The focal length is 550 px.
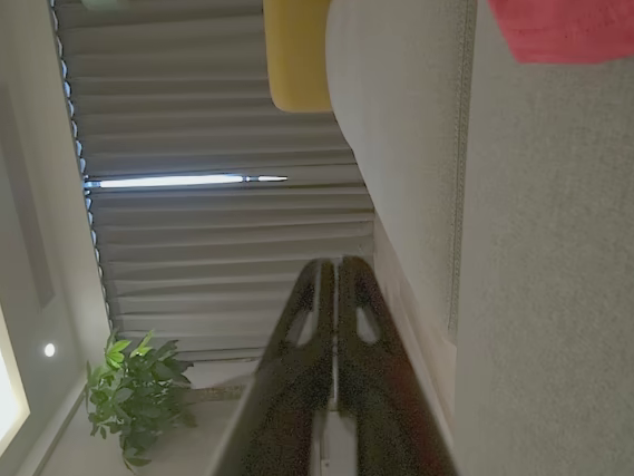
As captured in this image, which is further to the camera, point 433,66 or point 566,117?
point 433,66

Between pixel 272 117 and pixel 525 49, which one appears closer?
pixel 525 49

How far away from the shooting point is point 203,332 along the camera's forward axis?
4226mm

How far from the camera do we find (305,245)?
396.5cm

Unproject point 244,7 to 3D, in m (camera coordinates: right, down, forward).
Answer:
(-0.449, -1.435, 3.412)

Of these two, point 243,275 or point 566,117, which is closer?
point 566,117

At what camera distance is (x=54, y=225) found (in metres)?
3.863

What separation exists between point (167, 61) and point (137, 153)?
2.117 ft

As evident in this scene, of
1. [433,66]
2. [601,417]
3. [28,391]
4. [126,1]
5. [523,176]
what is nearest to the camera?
[601,417]

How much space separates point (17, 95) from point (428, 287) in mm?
3625

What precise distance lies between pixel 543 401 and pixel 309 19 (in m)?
2.621

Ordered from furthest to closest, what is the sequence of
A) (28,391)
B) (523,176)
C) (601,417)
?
(28,391)
(523,176)
(601,417)

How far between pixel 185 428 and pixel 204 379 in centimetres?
45.0

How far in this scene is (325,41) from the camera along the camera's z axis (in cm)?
265.3

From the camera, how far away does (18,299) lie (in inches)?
138.58

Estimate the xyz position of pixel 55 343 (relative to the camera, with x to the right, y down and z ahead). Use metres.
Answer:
(-1.842, 0.746, 3.915)

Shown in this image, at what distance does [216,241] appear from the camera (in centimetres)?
396.3

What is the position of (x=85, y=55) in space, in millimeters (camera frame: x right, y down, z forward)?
(-1473, -1164, 3511)

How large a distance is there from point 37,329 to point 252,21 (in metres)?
2.476

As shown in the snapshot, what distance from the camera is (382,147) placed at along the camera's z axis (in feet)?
2.900

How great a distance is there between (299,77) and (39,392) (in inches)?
107.23

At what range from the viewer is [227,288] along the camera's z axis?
4.094m

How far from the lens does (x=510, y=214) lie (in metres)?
0.292
